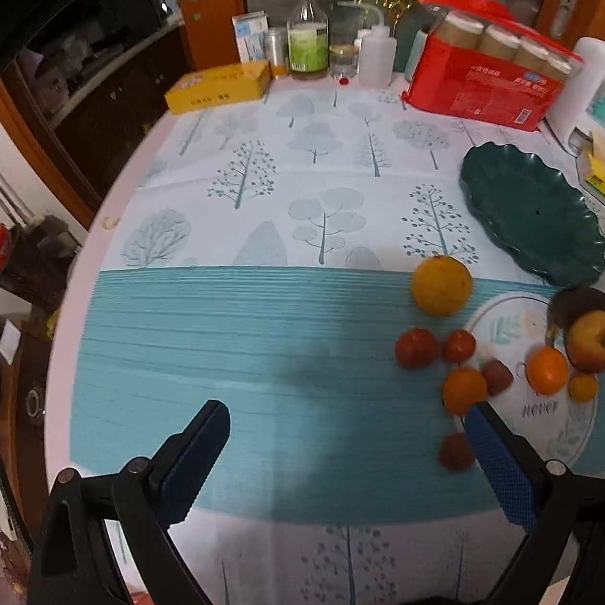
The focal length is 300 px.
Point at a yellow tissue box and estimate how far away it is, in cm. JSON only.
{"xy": [237, 82], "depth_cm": 34.5}
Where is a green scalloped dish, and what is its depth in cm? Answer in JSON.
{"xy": [522, 201], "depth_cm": 32.1}
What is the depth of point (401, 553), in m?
0.19
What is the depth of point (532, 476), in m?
0.06
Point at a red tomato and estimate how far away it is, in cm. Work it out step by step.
Location: (416, 348)
Edge pixels: (396, 358), (435, 338)
Apparent size = √((435 − 396)² + (358 − 338)²) = 44 px
Real size ≈ 3.6 cm
Distance from the camera = focal length × real size ÷ apparent size = 300 × 3.6 ÷ 44 = 24.5 cm
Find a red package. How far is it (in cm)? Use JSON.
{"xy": [456, 82], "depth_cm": 31.4}
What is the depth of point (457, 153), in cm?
35.2
